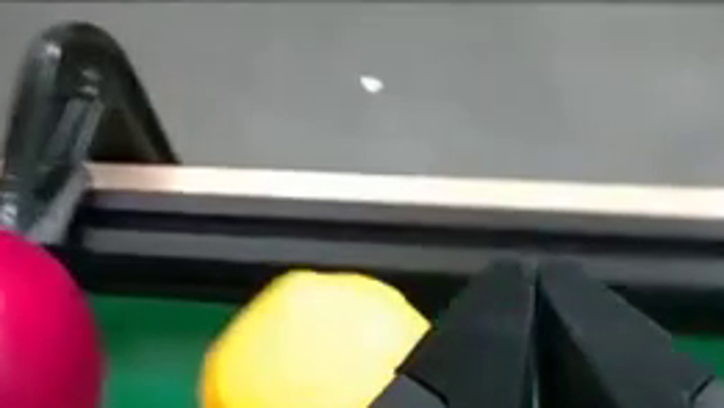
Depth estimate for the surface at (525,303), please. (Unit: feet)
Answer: Around 0.3 ft.
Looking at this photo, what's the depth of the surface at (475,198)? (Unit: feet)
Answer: Around 0.7 ft.
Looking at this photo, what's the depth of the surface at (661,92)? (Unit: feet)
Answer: Around 4.9 ft.
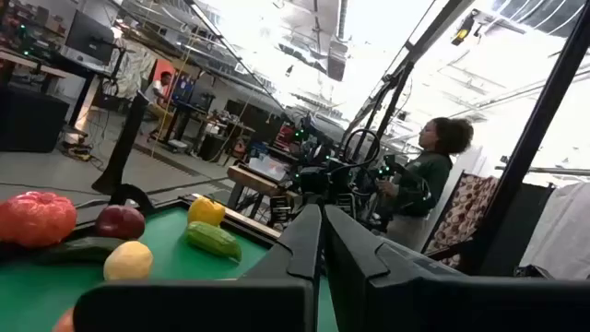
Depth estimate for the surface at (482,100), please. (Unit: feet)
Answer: Around 14.4 ft.
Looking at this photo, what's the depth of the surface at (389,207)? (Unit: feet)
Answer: Around 6.5 ft.
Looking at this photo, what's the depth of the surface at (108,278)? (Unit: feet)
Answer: Around 1.2 ft.
